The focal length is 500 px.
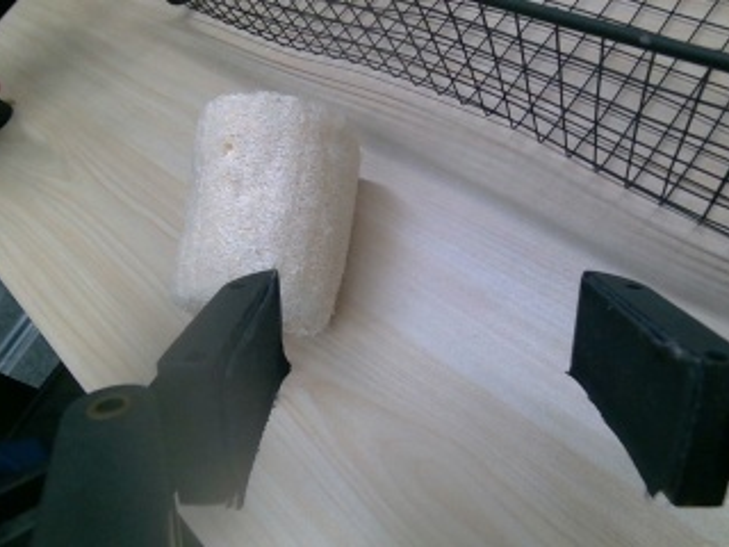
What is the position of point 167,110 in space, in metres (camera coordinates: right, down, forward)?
(-0.117, -0.097, 0.299)

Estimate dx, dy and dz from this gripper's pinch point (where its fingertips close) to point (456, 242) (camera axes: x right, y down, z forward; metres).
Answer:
(0.023, -0.019, 0.084)

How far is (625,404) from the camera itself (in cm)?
8.4

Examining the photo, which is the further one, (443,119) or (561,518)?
(443,119)

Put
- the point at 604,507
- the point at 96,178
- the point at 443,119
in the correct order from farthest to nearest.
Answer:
the point at 96,178
the point at 443,119
the point at 604,507

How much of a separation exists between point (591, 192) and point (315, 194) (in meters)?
0.102

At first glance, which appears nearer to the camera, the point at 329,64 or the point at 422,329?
the point at 422,329

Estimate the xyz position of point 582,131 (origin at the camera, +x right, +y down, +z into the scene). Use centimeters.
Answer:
(8.6, -5.6, 19.2)

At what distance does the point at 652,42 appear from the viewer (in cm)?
10.6

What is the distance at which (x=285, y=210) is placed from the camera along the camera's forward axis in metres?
0.168

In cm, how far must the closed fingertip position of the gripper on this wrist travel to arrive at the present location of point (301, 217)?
7.2

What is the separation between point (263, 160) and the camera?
173 millimetres

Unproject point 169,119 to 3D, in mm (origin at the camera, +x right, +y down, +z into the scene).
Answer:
(-114, -91, 295)

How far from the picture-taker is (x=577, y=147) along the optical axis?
0.188 meters

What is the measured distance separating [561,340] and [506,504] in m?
0.056

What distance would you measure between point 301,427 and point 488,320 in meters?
0.082

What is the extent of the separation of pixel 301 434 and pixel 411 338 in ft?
0.182

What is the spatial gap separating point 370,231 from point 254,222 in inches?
2.41

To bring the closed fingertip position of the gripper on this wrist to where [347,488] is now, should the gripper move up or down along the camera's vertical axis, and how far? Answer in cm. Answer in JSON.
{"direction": "down", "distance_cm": 7.0}

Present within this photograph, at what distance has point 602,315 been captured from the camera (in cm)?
9.0

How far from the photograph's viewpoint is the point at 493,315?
0.179 m

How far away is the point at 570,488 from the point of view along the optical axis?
150 millimetres

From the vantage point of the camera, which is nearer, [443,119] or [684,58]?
[684,58]

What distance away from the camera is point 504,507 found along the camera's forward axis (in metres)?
0.155

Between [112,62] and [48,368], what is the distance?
3.214 feet

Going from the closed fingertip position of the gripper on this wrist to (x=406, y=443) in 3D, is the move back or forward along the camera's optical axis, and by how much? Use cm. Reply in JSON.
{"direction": "forward", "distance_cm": 6.2}

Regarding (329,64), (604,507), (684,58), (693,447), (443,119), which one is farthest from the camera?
(329,64)
